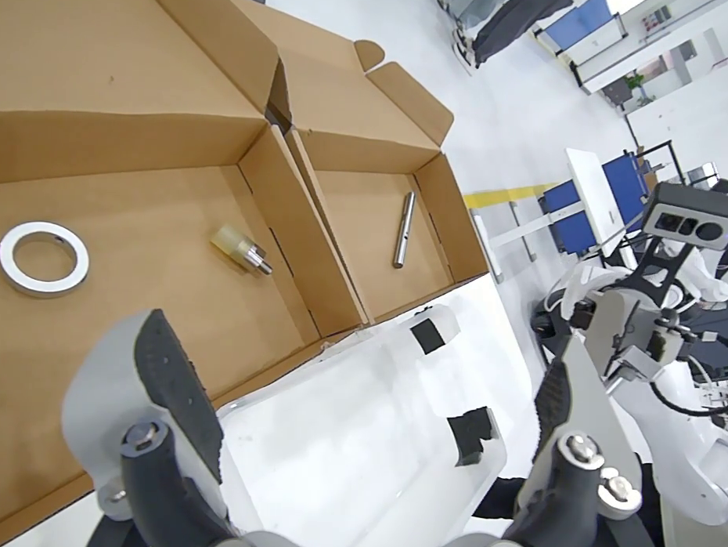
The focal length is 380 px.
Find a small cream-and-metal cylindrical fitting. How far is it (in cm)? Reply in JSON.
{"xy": [239, 251], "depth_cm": 34.2}
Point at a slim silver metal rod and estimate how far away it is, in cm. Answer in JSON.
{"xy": [404, 231], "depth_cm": 54.5}
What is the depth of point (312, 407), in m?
0.371
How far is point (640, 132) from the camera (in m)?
4.781
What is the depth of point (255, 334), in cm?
34.9
